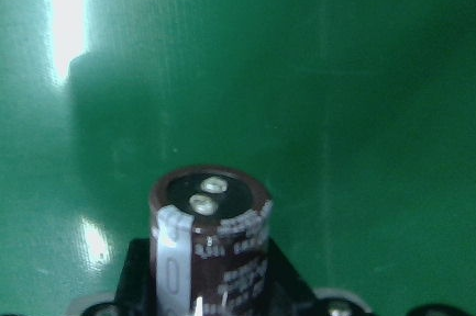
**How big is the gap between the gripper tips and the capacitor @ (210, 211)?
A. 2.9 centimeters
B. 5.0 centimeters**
B

